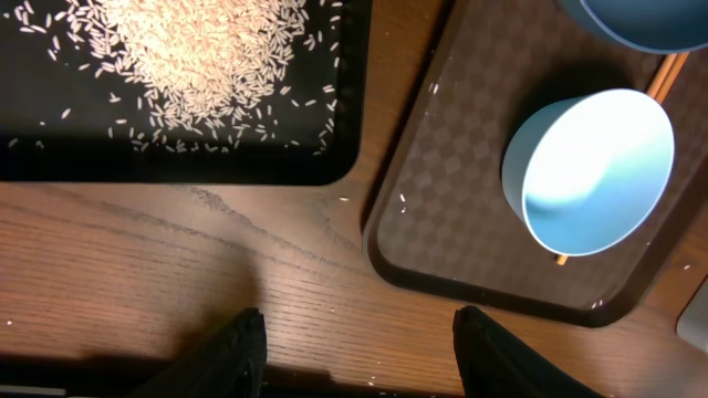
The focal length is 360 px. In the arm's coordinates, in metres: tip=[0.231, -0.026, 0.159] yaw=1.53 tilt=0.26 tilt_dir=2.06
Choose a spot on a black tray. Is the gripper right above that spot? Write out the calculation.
Black tray: pixel (45, 86)
Where the gripper would land: (306, 182)
Gap right in the image ≈ -0.143 m
Gap up in the image ≈ 0.057 m
Image right, in the arm's axes = (cos(yaw), sin(yaw)) = (cos(1.53), sin(1.53)) = (0.041, 0.999)
Image up, in the arm's axes = (-sin(yaw), cos(yaw)) = (-0.999, 0.041)
Move = gap right * image right + gap up * image up = -0.143 * (0.041, 0.999) + 0.057 * (-0.999, 0.041) = (-0.063, -0.141) m
New position = tip + move = (0.231, -0.026) + (-0.063, -0.141) = (0.168, -0.167) m
Distance to move = sqrt((-0.063)^2 + (-0.141)^2) = 0.154 m
Lined up (within 0.02 m)? 0.154 >= 0.02, so no
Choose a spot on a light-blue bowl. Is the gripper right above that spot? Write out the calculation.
Light-blue bowl: pixel (589, 158)
Where the gripper would land: (306, 182)
Gap right in the image ≈ 0.227 m
Gap up in the image ≈ 0.004 m
Image right, in the arm's axes = (cos(yaw), sin(yaw)) = (cos(1.53), sin(1.53)) = (0.041, 0.999)
Image up, in the arm's axes = (-sin(yaw), cos(yaw)) = (-0.999, 0.041)
Move = gap right * image right + gap up * image up = 0.227 * (0.041, 0.999) + 0.004 * (-0.999, 0.041) = (0.005, 0.227) m
New position = tip + move = (0.231, -0.026) + (0.005, 0.227) = (0.236, 0.201) m
Distance to move = sqrt(0.005^2 + 0.227^2) = 0.227 m
Lined up (within 0.02 m)? 0.227 >= 0.02, so no
